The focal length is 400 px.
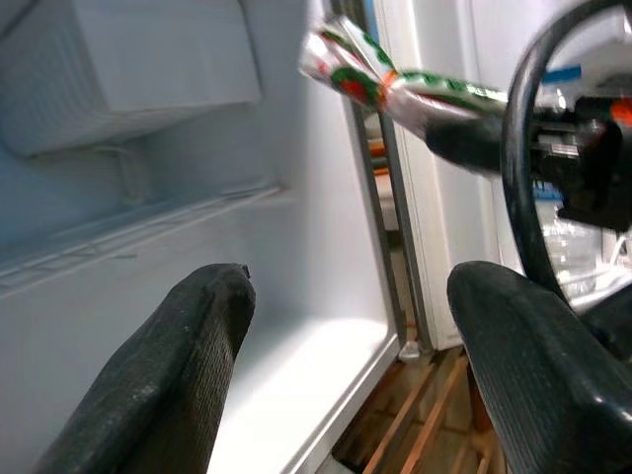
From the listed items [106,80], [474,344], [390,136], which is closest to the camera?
[474,344]

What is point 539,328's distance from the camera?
0.065m

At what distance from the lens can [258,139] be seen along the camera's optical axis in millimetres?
456

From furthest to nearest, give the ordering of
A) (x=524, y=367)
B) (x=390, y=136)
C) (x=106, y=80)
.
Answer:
(x=390, y=136), (x=106, y=80), (x=524, y=367)

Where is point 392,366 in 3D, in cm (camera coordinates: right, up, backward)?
(8.7, -14.7, -46.3)

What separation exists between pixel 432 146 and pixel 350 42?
0.082 m

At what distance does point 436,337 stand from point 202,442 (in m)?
0.405

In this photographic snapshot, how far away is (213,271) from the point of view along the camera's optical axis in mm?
89

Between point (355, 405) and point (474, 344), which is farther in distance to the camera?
point (355, 405)

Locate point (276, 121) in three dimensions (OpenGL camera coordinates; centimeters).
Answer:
(-4.3, 12.7, -43.6)

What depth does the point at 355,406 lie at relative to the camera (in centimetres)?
39.0

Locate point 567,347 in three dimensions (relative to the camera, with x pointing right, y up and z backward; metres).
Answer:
(0.038, -0.016, -0.060)

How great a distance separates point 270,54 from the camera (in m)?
0.413

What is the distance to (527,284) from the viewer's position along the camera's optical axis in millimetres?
78

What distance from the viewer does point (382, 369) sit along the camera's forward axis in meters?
0.441

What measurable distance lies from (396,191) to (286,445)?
0.820 ft

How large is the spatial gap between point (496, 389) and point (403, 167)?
12.99 inches

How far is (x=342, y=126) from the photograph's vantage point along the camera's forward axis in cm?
40.3

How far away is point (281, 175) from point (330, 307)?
0.553 ft

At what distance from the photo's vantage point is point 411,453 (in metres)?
0.351

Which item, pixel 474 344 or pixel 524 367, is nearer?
pixel 524 367

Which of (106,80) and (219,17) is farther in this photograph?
(219,17)

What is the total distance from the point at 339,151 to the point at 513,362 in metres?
0.361
